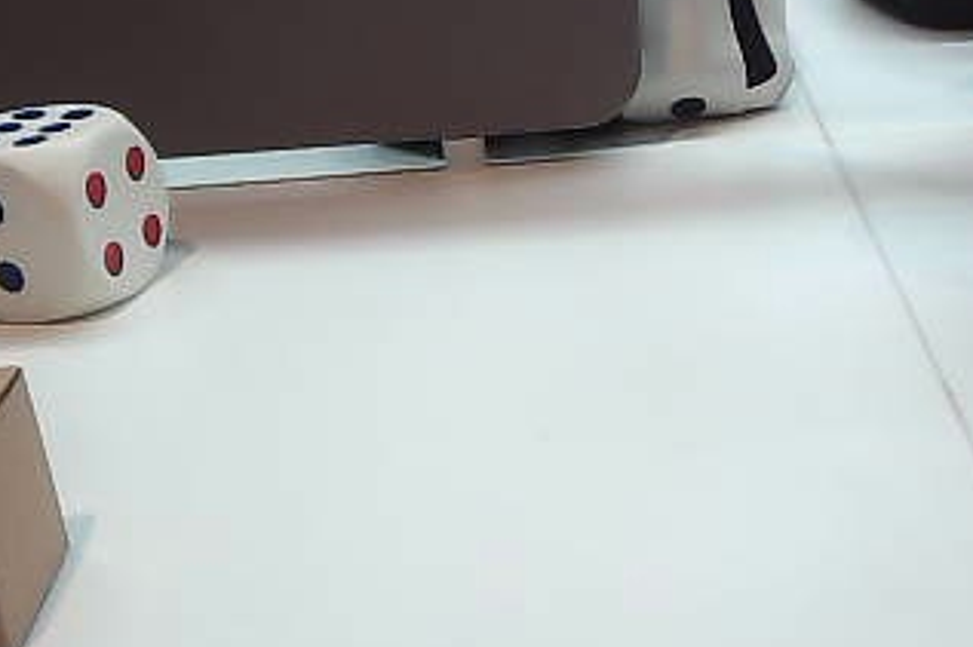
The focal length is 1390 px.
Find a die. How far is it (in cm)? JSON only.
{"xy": [41, 197], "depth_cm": 60.7}
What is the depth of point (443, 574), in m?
0.42
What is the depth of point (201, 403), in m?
0.55
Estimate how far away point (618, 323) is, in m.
0.58
